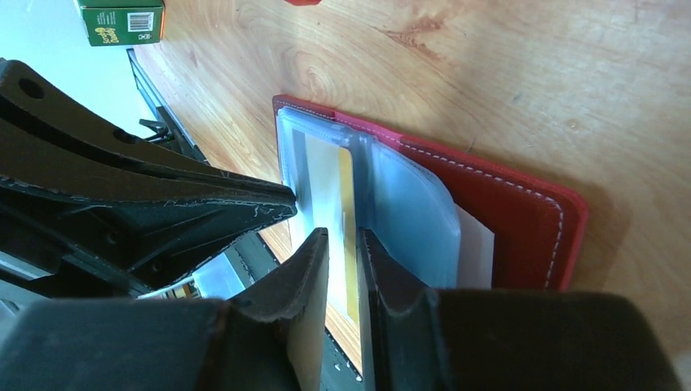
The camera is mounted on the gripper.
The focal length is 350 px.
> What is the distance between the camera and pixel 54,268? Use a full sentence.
Seen from the camera, pixel 54,268 lies at a depth of 12.3 centimeters.
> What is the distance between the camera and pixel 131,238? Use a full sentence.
Seen from the camera, pixel 131,238 lies at a depth of 15.6 centimeters.
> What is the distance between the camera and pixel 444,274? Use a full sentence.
Seen from the camera, pixel 444,274 lies at a depth of 10.8 centimeters.
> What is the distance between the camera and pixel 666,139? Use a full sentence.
Seen from the camera, pixel 666,139 lies at a depth of 6.6 centimeters.
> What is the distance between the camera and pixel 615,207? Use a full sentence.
Seen from the camera, pixel 615,207 lies at a depth of 7.6 centimeters.
